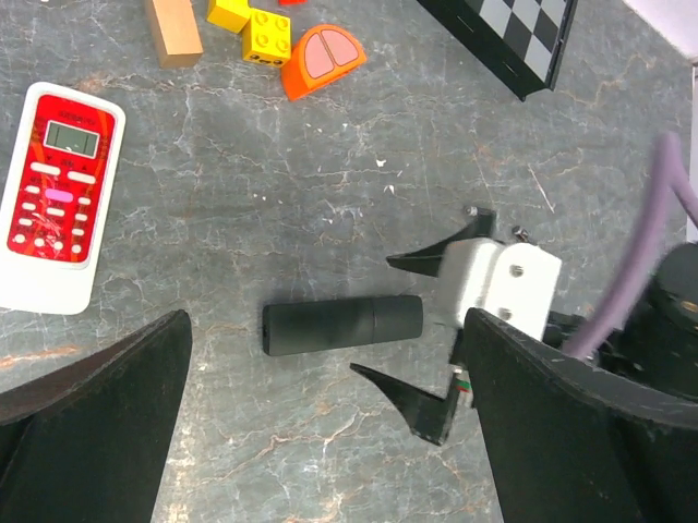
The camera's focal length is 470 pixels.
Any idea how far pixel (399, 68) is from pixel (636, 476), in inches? 16.6 inches
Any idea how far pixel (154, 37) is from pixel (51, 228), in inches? 5.8 inches
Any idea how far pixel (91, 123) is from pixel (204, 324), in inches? 5.8 inches
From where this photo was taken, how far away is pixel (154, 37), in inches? 12.3 inches
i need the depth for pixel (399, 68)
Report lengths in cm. 43.5 centimeters
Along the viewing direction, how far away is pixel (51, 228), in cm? 26.4 centimeters
